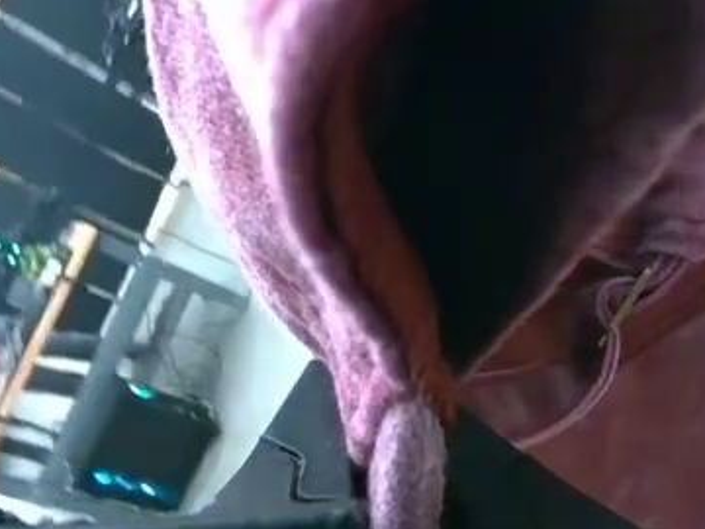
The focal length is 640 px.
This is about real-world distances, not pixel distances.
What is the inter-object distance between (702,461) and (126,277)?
2862mm

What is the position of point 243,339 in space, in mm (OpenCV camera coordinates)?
(-504, 352, 2919)

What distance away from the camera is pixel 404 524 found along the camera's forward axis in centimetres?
6.3

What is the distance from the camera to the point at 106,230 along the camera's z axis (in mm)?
2753

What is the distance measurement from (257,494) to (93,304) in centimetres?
292.4

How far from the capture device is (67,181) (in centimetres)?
347.2

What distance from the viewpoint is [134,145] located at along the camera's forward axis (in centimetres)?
358.6

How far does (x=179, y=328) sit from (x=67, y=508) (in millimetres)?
915

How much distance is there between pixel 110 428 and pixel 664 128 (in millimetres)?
2754

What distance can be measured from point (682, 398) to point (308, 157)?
0.371ft

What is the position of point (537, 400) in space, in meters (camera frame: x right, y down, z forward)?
(0.037, 0.028, 0.127)

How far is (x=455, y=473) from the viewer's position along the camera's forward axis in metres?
0.069

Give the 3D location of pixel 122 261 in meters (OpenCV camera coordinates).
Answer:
(-1.016, -0.010, 2.780)

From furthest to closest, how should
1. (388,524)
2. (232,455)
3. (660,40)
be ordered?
(232,455) > (660,40) > (388,524)

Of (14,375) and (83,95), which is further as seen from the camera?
(83,95)

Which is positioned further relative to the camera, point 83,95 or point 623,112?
point 83,95

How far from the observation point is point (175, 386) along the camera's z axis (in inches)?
117.10

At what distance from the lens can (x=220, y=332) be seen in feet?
10.173

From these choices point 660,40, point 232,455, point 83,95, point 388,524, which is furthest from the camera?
point 83,95

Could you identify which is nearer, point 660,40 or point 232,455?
point 660,40

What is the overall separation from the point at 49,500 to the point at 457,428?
10.020ft

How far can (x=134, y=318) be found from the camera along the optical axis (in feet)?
9.051

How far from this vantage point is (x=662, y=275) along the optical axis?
0.123 metres
